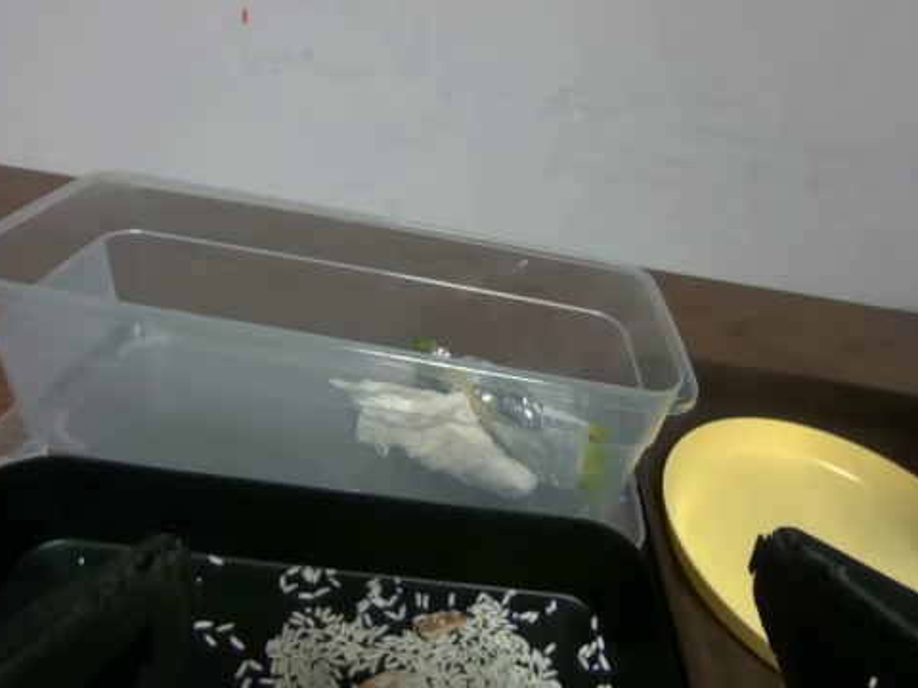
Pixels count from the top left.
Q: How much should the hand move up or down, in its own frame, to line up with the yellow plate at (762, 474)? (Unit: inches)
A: down 6.3 in
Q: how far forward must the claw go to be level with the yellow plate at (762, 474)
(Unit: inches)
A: about 8.9 in
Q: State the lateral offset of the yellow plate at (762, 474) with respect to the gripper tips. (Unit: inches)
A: right 6.8 in
